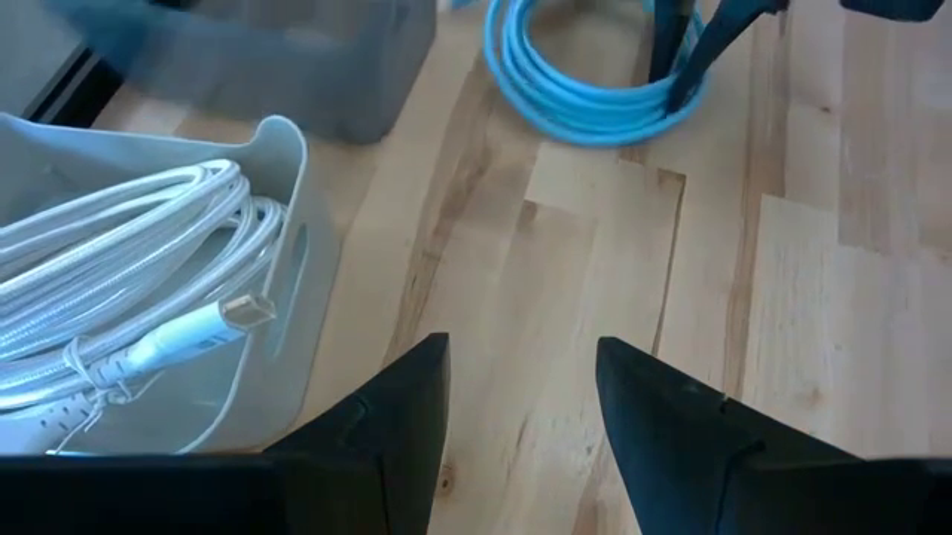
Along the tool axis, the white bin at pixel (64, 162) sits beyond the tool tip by 16.4 centimetres.
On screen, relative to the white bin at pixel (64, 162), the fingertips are lower.
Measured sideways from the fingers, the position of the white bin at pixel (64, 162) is 23.5 centimetres left.
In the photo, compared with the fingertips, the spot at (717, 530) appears lower.
